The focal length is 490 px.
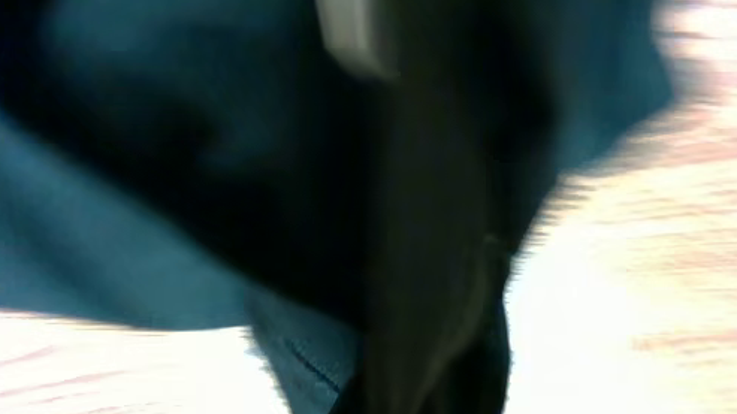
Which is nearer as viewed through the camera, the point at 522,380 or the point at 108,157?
the point at 108,157

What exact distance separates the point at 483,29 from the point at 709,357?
170 mm

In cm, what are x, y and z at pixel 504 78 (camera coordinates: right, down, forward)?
(4.6, -4.3, 16.2)

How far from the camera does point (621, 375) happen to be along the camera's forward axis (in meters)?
0.208

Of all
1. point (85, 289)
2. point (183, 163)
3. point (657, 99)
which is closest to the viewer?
point (657, 99)

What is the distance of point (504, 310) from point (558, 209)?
0.048 meters

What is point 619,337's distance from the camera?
0.658ft

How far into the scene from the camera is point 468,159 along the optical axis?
0.567ft

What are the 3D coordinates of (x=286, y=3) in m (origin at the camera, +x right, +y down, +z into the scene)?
(-0.026, -0.065, 0.158)

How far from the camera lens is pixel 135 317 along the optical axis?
0.703 feet

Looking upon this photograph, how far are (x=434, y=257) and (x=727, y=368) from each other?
144mm

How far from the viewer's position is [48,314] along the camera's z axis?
0.717 ft

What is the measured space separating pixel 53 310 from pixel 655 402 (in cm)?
27.4

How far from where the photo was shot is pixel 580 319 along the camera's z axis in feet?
0.650

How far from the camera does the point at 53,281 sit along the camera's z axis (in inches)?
8.27

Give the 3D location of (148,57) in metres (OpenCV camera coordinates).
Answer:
(-0.075, -0.051, 0.169)

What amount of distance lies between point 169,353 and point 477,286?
14.3 centimetres

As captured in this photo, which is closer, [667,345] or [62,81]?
[62,81]

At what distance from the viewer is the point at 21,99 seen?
0.179 m

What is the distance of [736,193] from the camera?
0.563ft

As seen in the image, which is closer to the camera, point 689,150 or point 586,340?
point 689,150

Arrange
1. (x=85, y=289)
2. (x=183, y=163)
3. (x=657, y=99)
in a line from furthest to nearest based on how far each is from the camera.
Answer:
(x=85, y=289) > (x=183, y=163) > (x=657, y=99)

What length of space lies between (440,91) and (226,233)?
0.098m
